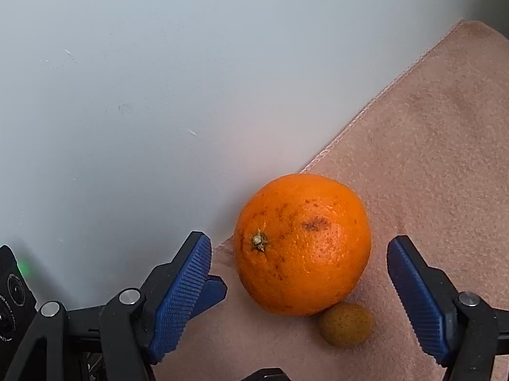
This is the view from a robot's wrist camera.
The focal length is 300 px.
Hmm, which would you say is smaller in real life, the small brown fruit at (346, 325) or the orange at (300, 238)?
Answer:
the small brown fruit
How far should the orange at (300, 238) move left/right, up/down and forward/back, in the camera's frame, to reach where the small brown fruit at (346, 325) is? (Unit: cm) Roughly is fine.
Answer:
right by 2 cm, down by 4 cm and forward by 0 cm
